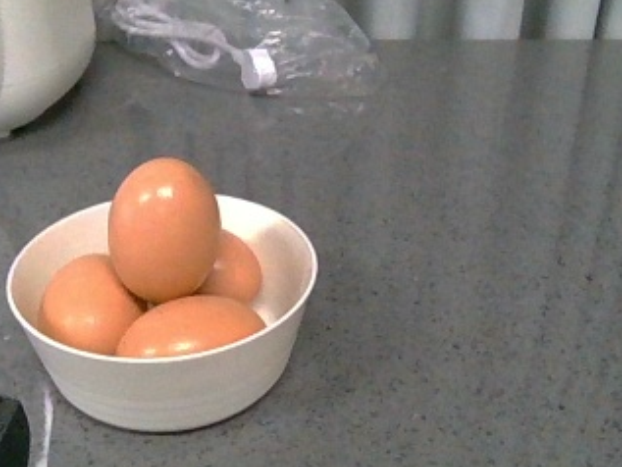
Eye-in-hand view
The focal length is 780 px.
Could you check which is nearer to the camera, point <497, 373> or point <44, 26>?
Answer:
point <497, 373>
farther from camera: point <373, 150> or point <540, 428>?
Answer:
point <373, 150>
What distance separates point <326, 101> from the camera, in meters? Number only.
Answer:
0.590
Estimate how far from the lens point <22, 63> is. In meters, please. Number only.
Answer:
0.478
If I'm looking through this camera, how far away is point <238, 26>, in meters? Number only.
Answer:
0.609
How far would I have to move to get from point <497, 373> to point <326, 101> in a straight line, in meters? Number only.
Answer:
0.317
